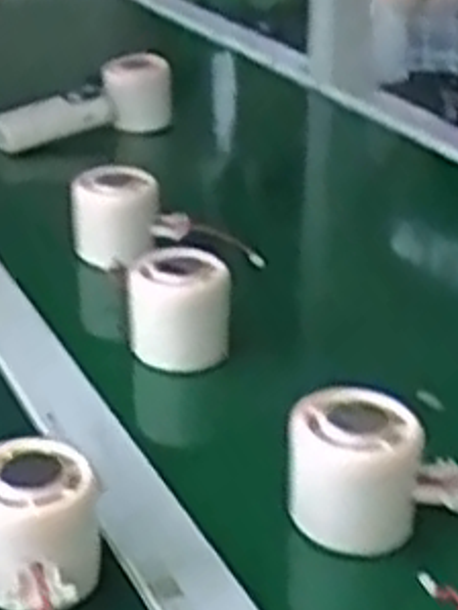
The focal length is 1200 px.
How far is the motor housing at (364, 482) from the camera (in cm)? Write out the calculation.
Edge pixels: (355, 386), (356, 557)
True size ~ 7.8 cm
Size in the image = sqrt((356 - 355)**2 + (557 - 386)**2) = 171 px
Depth = focal length * true size / size in the image = 1200 * 7.8 / 171 = 54.7 cm
